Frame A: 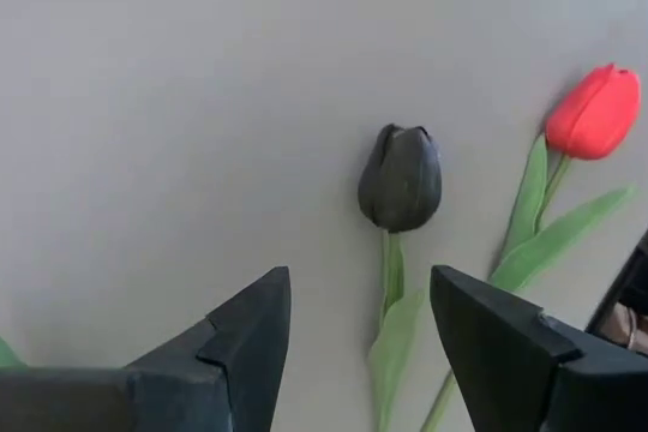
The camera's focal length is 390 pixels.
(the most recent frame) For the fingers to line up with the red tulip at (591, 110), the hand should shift 4.7 inches right.
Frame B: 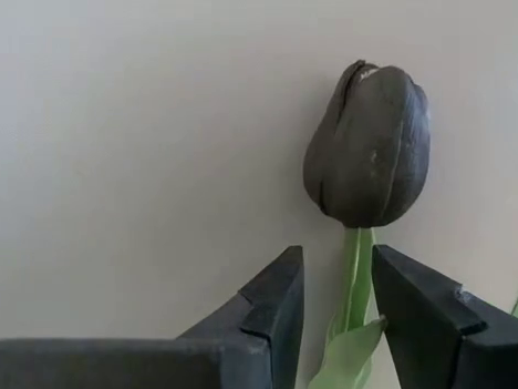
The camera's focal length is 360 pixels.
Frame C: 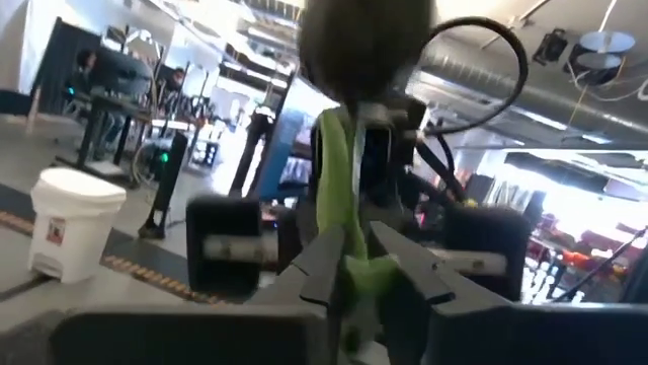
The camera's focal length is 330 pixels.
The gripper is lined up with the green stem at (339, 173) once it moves 0.2 inches left and 1.0 inches up.
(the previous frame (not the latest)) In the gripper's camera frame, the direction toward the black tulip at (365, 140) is up.
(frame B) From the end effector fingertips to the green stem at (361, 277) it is 0.6 inches.
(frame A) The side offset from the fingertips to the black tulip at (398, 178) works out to 0.7 inches right.
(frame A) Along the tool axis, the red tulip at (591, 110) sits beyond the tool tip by 3.7 inches.
